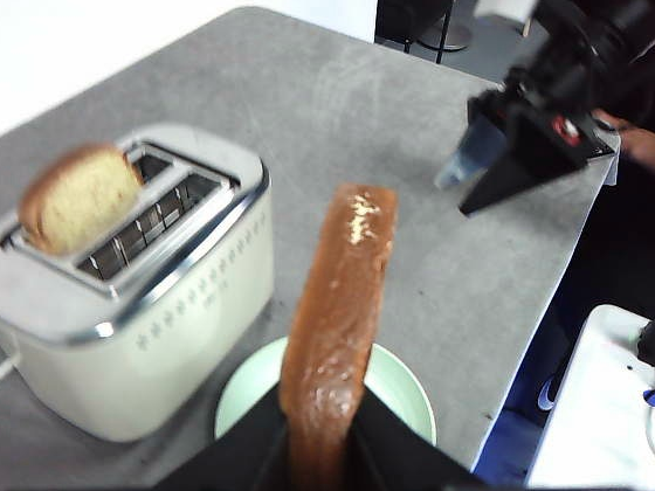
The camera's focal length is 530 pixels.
[request] Which side of the image centre is crowded by the cream toaster, left or right?
[reply] Left.
[request] To remove the cream toaster from the shot by discarding one half, right or left, which half goes?
[reply] Left.
